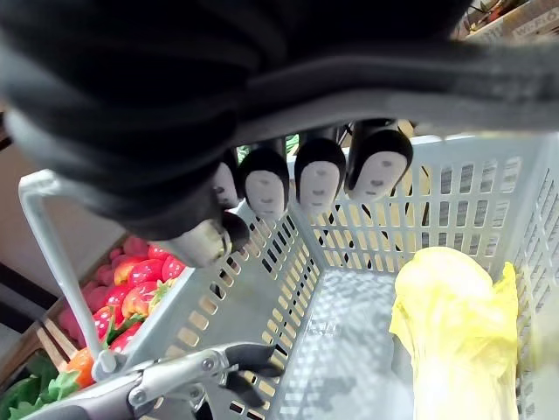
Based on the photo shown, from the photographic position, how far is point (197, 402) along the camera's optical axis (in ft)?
0.539

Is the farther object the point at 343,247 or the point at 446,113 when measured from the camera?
the point at 343,247

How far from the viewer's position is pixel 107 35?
0.133 feet

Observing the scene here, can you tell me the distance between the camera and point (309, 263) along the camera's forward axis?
0.359 m

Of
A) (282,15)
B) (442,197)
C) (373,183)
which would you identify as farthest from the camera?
(442,197)

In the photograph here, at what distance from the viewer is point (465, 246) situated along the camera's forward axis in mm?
259

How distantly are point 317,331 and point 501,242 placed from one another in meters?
0.219

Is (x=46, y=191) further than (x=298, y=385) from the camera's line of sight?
No

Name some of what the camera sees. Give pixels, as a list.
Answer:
- handle (55, 254)

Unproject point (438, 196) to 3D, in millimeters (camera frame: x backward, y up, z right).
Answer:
(-244, 22, 153)

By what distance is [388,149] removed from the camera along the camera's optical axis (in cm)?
8.0

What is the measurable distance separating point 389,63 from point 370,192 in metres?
0.057

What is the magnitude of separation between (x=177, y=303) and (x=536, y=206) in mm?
265

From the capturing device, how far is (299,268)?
336mm

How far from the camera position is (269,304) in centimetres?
28.2

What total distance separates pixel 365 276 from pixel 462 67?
0.324 meters

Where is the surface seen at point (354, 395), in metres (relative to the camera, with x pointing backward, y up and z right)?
(-0.276, -0.184, 0.086)

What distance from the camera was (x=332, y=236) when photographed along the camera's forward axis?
0.343 m
